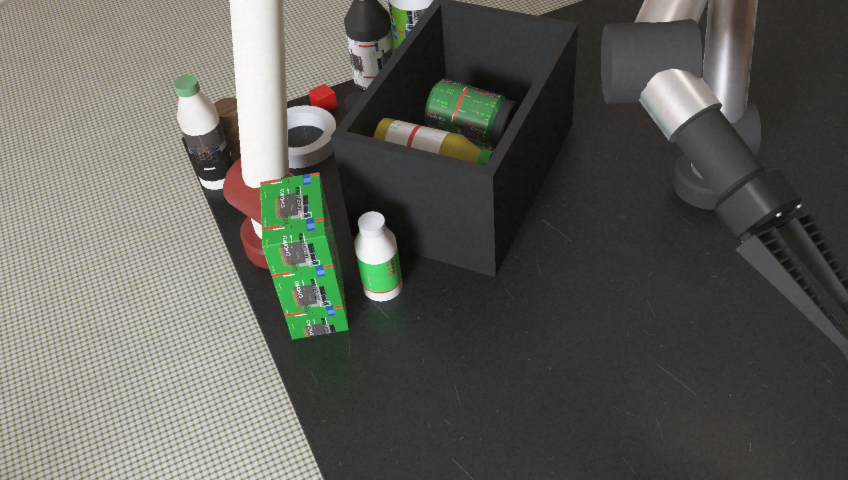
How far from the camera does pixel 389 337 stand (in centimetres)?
101.1

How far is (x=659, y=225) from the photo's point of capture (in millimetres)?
1094

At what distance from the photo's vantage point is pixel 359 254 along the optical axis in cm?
99.5

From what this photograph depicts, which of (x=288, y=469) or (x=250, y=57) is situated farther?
(x=288, y=469)

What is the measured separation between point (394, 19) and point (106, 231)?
3.907 ft

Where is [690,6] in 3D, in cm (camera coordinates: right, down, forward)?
(23.7, -20.8, 77.1)

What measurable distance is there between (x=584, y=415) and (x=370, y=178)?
0.36 m

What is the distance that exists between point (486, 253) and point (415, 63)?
0.924ft

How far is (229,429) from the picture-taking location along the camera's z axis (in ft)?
5.63

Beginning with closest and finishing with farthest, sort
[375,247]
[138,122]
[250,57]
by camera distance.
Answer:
[250,57] → [375,247] → [138,122]

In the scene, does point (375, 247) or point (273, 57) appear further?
point (375, 247)

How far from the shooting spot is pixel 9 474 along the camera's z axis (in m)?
1.69

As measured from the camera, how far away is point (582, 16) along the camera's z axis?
1.41 meters

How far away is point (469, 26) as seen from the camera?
1170 millimetres

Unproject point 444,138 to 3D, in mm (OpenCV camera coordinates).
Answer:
(24, -119, 1021)

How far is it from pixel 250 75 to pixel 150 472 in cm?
102.2

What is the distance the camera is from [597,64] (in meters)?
1.32
